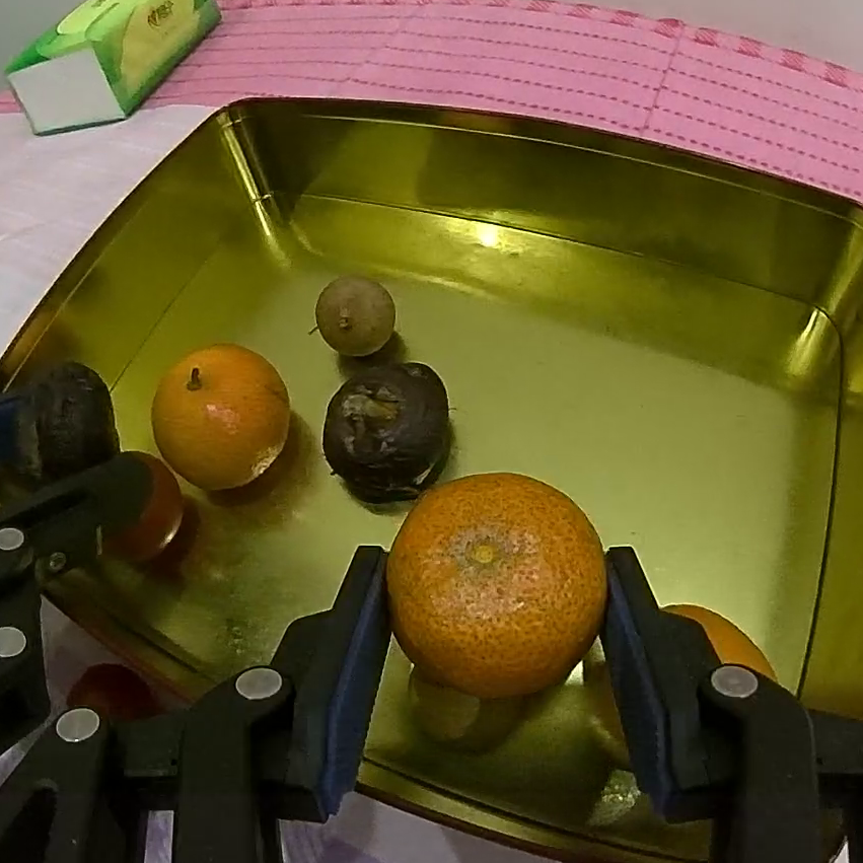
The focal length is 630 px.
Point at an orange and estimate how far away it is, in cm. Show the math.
Position in the image: (494, 577)
Edges: (389, 596), (604, 575)
Apparent span = sqrt((604 - 389)^2 + (596 - 575)^2) = 216 px
Actual span ≈ 3.7 cm
Depth = focal length * actual span / apparent span = 630 * 3.7 / 216 = 10.8 cm
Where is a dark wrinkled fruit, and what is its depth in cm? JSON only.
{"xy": [66, 417], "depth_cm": 12.5}
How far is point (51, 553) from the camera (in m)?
0.10
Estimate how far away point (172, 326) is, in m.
0.21
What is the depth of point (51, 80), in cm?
28.0
